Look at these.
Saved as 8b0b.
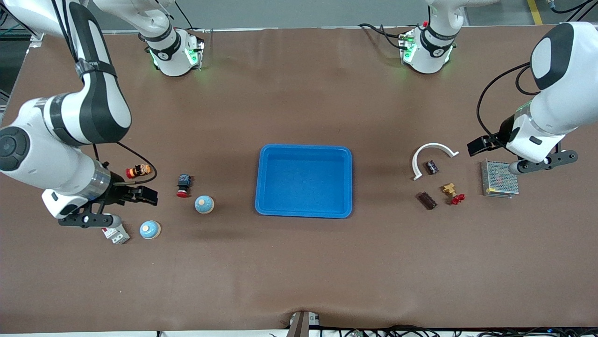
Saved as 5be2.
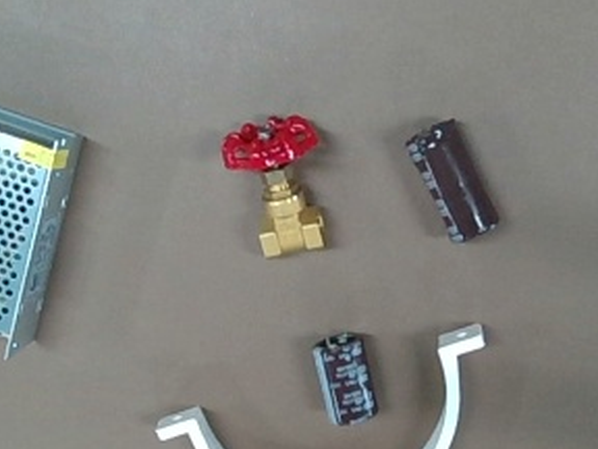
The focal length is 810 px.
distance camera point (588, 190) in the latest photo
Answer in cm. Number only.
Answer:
44.5
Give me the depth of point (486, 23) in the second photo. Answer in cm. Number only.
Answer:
43.8
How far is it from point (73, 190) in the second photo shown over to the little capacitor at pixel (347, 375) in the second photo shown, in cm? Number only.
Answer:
19.2
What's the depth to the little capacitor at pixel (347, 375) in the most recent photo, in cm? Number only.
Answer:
44.8
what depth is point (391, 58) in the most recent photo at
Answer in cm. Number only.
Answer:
44.7
